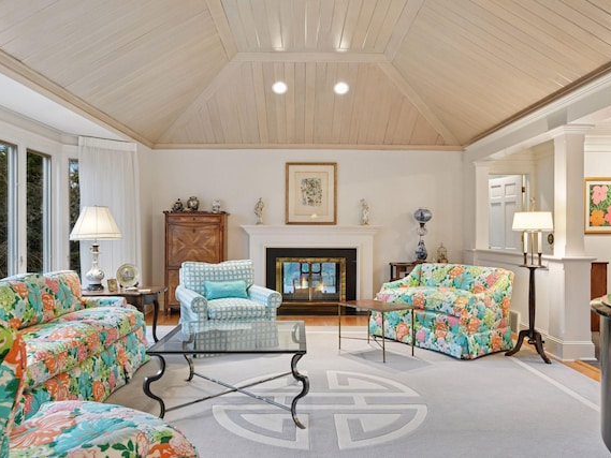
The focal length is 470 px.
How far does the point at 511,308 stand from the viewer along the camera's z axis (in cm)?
562

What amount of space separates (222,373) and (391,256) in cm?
383

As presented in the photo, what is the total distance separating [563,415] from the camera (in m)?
3.08

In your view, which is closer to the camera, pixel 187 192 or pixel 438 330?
pixel 438 330

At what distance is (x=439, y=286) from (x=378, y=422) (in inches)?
105

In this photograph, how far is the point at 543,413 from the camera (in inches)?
123

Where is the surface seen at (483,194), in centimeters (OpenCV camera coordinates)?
(249, -48, 655)

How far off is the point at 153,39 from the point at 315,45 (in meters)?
1.94

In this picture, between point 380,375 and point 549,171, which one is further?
point 549,171

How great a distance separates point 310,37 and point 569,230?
11.0ft

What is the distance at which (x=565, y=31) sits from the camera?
356 cm

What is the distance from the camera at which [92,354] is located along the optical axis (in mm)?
3236

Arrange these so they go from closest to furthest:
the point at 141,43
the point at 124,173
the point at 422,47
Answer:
the point at 141,43 → the point at 422,47 → the point at 124,173

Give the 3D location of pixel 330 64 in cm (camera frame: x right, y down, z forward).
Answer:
(31, -205, 585)

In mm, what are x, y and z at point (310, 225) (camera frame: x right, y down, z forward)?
(79, -47, 6949)

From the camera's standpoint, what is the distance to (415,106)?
21.3ft

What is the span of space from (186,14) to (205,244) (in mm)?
3140

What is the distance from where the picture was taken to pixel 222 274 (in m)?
4.99

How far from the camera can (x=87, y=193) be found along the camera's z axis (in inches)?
227

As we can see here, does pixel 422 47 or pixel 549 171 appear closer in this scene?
pixel 422 47

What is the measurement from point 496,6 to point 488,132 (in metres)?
2.53

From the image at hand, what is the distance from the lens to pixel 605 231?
635 centimetres

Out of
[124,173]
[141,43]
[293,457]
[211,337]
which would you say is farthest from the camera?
[124,173]
